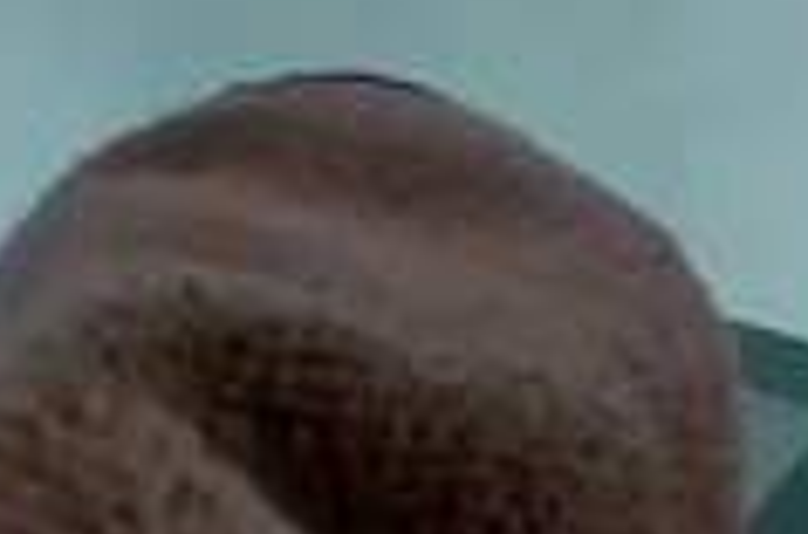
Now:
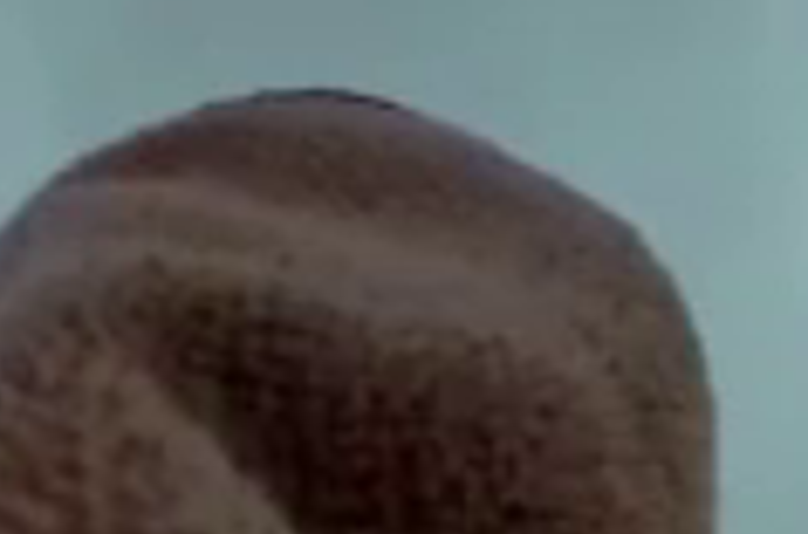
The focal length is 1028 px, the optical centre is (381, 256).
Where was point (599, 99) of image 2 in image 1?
[585, 88]
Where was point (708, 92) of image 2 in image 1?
[666, 89]
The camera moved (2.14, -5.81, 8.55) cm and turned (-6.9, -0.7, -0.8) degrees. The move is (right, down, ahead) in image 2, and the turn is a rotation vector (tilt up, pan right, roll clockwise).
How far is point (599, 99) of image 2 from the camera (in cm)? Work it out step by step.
Same point in image 1: (585, 88)
Lens distortion: small
With the camera's turn undone = (585, 88) rotated by (6.9, 0.7, 0.8) degrees = (607, -40)
Parallax in y = -40 - 99 = -139 px
Pixels from centre = -40 - 256 = -296 px
Depth = (focal length × move down - pixels from centre × move ahead) / parallax = (1028 × (-5.81) - (-296) × 8.55) / (-139) = (-5972.68 - (-2530.8)) / (-139) = -3441.88 / (-139) = 24.8 cm
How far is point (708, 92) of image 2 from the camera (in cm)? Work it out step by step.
Same point in image 1: (666, 89)
Lens distortion: too large to triangulate
Estimated depth ≈ 26.7 cm
